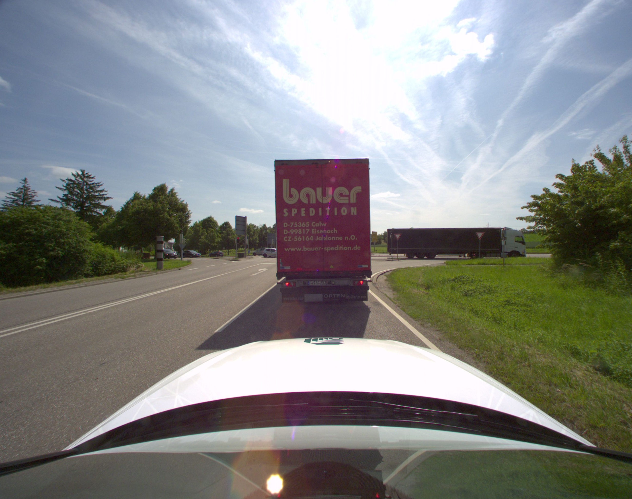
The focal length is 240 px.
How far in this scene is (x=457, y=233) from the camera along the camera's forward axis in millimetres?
30382

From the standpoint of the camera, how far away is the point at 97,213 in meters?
50.9

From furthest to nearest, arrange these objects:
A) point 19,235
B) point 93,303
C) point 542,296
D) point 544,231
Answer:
point 19,235 > point 544,231 > point 542,296 > point 93,303

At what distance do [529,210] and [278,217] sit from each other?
14148mm

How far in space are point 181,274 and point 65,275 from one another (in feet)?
22.3

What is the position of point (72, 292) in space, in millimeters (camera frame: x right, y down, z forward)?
(-9182, 1640, 8742)

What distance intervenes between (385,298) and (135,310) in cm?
674

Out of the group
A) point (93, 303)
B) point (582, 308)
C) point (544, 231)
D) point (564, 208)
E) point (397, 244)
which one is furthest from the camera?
point (397, 244)

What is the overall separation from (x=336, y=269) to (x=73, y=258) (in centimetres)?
1684

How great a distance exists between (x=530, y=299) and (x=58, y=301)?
14.4 meters

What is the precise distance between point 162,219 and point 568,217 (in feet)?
114

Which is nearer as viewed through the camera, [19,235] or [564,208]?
[564,208]

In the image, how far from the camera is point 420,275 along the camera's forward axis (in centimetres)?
1447

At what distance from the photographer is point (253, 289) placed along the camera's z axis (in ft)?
29.5

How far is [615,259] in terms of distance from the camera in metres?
8.19

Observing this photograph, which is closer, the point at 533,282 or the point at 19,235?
the point at 533,282

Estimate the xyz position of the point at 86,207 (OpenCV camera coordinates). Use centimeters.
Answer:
(-4761, -820, 4804)

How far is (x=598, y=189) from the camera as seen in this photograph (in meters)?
6.29

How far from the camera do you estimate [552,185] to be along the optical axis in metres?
11.7

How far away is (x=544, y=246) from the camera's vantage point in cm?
1117

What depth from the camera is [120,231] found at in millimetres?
29932

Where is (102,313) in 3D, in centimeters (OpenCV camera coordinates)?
(-526, 156, 570)

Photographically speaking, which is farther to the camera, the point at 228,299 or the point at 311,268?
the point at 228,299
